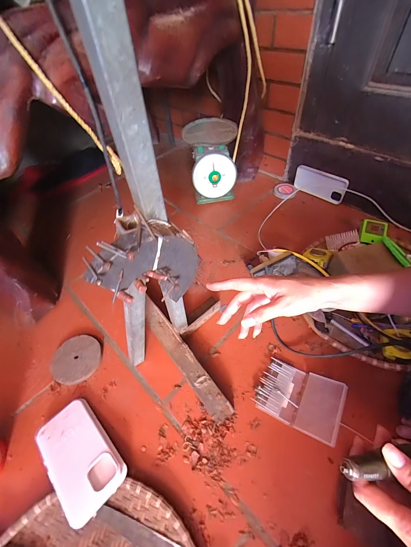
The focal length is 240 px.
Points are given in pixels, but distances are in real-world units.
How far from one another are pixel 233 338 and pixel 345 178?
544mm

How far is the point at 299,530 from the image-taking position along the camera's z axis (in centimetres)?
33.9

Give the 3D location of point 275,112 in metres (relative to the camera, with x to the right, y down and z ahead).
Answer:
(0.212, -0.487, 0.731)

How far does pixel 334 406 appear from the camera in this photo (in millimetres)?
398

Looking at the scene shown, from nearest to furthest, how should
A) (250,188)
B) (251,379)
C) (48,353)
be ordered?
(251,379) < (48,353) < (250,188)

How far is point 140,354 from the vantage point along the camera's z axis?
0.473 m

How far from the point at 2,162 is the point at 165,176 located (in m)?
0.529

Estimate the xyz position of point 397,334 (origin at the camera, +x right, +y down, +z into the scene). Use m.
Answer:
(0.365, 0.117, 0.461)

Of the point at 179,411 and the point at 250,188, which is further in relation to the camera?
the point at 250,188

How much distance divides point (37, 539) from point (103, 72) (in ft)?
1.891

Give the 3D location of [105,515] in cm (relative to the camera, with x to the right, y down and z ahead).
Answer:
(-14.9, 36.0, 36.1)

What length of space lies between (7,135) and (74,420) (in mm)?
472

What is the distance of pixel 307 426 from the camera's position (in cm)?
39.0

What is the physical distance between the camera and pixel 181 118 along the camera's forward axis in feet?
3.297

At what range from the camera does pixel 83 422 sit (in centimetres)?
42.4

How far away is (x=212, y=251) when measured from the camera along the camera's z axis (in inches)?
26.06

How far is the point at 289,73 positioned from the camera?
0.739 meters

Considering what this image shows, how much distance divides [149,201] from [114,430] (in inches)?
16.32

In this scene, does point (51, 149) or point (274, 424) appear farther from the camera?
point (51, 149)

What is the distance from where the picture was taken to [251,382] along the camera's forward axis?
0.460 metres

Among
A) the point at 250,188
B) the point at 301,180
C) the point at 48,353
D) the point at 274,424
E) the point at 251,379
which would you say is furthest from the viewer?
the point at 250,188

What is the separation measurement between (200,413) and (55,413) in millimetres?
273
